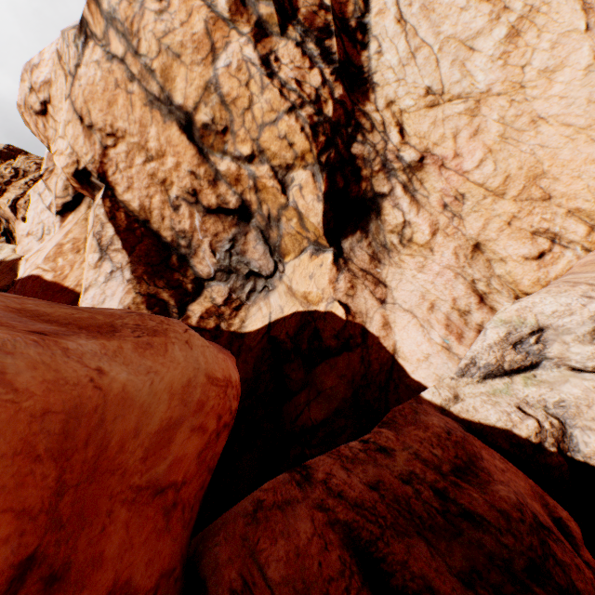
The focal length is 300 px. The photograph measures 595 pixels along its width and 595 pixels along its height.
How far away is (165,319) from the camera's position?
618cm

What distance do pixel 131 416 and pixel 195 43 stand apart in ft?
47.8

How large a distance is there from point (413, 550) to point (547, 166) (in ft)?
45.7

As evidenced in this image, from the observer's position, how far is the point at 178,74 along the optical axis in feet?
41.2

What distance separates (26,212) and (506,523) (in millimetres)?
46974

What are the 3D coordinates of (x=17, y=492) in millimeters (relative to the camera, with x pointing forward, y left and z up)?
(2309, 2175, -1511)

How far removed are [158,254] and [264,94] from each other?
8.99 m

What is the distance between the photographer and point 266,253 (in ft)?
49.9

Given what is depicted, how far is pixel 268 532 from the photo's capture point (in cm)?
549

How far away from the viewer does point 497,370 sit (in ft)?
27.7

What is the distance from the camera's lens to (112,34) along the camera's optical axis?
42.7ft

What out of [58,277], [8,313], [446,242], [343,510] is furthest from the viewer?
[58,277]

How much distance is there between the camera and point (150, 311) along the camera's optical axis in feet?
43.7

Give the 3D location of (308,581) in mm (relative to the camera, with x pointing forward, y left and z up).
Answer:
(4484, -161, -4281)

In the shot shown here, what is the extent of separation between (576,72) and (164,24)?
54.2 feet

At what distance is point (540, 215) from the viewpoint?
11.3m

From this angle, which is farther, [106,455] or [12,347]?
[106,455]

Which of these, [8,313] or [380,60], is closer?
[8,313]

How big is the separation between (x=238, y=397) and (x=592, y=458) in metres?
8.97

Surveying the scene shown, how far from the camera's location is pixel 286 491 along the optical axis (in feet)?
20.7

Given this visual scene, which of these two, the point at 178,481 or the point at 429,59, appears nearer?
the point at 178,481

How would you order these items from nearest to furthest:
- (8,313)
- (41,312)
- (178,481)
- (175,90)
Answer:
(8,313) < (41,312) < (178,481) < (175,90)

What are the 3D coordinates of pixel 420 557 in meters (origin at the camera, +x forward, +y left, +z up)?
(4.65, -1.93, -4.06)
